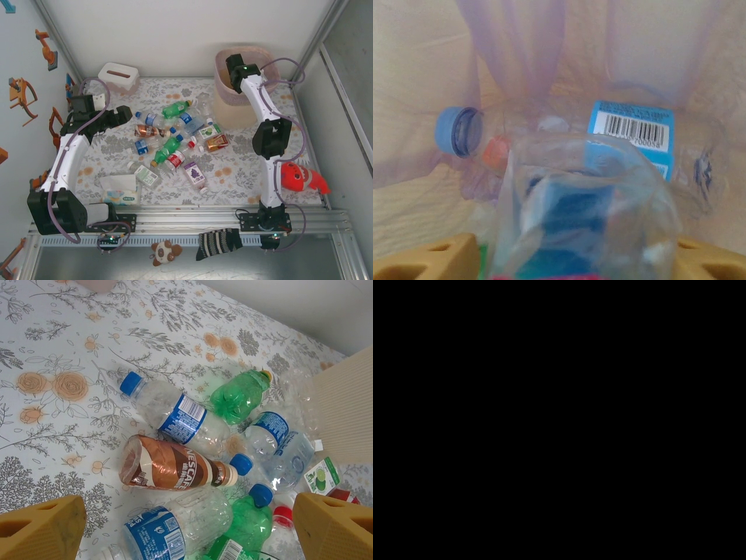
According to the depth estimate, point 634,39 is 250 mm from the camera.
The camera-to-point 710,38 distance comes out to 244 mm.
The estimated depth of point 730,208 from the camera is 224 mm.
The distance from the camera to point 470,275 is 90 mm.
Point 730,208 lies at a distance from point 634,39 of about 162 mm.
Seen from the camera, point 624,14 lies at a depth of 245 mm.
